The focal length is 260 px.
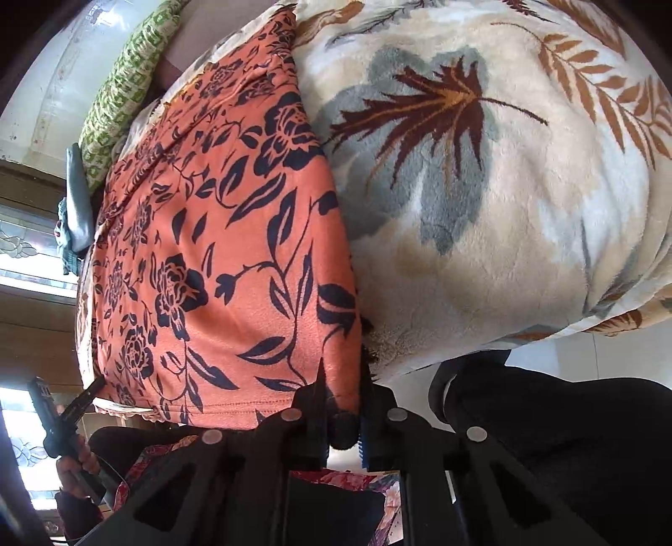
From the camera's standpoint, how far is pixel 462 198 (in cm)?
9.9

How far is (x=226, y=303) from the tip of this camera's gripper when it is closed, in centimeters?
7.9

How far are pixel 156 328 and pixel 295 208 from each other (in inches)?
6.64

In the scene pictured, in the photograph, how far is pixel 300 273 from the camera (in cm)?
12.3

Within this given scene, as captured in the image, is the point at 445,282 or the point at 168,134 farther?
the point at 168,134

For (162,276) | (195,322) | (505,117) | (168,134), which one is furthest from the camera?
(168,134)

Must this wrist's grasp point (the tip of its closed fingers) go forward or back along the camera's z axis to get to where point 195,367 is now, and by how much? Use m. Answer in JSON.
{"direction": "forward", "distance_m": 0.033}

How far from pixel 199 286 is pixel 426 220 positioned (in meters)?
0.15

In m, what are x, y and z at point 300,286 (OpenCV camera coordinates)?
(-0.020, -0.004, 0.124)

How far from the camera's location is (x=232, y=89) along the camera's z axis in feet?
0.66

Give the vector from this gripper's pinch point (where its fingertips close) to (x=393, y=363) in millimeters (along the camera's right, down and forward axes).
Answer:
(27, -1, 2)

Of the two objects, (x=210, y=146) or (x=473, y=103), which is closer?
(x=473, y=103)

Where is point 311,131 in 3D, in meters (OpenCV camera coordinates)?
(-0.016, -0.091, 0.122)

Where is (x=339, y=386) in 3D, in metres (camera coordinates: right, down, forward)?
(0.000, 0.033, 0.089)

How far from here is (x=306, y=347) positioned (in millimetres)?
127

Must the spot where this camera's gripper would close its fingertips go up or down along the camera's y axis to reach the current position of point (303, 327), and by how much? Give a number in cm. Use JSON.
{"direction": "up", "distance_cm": 2.1}

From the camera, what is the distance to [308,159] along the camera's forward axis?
11.8cm

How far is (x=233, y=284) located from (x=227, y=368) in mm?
54

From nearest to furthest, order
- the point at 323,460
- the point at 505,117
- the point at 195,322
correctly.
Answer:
the point at 323,460, the point at 505,117, the point at 195,322

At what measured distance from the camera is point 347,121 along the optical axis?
121 millimetres

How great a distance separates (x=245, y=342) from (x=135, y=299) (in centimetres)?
17.1

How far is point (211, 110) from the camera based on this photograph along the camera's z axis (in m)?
0.21

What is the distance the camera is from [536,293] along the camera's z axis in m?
0.10

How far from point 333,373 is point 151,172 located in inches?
15.11

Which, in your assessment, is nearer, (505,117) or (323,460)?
(323,460)

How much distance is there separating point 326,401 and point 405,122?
5.33 inches

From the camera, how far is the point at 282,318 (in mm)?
131
